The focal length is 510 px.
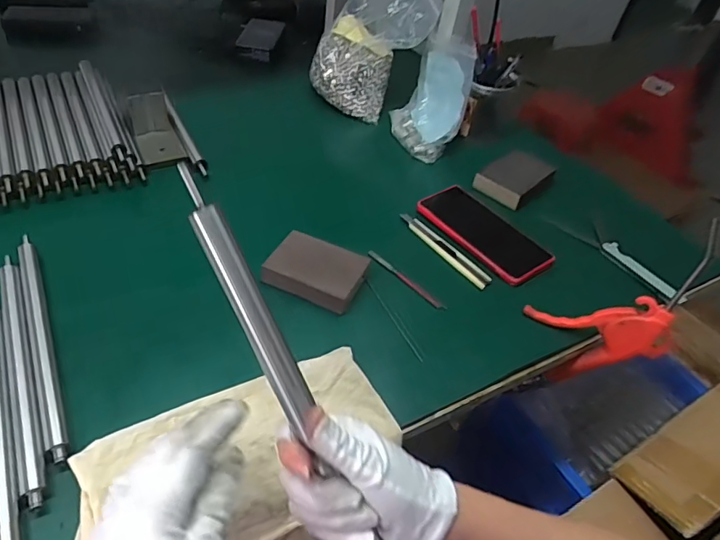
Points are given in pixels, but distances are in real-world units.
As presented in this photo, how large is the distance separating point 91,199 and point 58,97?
18.6 cm

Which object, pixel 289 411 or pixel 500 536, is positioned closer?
pixel 289 411

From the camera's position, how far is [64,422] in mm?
388

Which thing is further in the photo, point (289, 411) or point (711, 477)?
point (711, 477)

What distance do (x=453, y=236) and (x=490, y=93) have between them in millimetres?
227

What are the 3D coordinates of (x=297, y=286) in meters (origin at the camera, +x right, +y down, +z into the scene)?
(-0.065, 0.017, 0.517)

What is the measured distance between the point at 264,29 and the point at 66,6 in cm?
39.6

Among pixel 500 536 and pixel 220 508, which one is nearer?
pixel 220 508

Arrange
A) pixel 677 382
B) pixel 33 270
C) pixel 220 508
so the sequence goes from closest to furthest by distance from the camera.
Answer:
pixel 220 508, pixel 33 270, pixel 677 382

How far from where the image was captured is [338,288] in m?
0.51

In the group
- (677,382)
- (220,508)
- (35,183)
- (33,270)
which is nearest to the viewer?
(220,508)

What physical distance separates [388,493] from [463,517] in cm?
6.9

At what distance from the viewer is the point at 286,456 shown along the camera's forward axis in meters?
0.30

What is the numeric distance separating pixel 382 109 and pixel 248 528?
609 millimetres

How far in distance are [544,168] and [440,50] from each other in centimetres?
21.3

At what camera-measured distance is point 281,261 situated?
1.731 feet

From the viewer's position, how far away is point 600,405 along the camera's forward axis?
795 mm

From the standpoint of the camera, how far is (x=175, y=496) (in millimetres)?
273

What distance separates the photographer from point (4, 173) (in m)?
0.55

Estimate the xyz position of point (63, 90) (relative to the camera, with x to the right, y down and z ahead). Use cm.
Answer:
(-41.8, -25.4, 68.3)

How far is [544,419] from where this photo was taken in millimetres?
761

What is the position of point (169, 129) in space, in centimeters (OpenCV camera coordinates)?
(-26.3, -19.3, 67.8)

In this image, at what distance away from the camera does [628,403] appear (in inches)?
31.67
